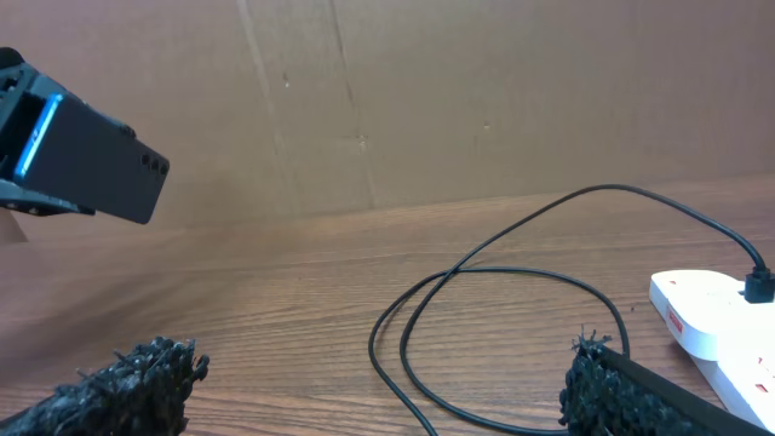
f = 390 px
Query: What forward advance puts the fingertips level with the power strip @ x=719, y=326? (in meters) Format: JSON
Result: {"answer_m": 0.133}
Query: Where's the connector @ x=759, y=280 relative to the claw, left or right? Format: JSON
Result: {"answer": "right"}
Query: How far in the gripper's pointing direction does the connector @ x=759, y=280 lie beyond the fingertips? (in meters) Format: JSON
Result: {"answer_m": 0.140}
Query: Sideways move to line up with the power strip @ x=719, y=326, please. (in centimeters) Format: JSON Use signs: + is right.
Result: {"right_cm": 22.0}
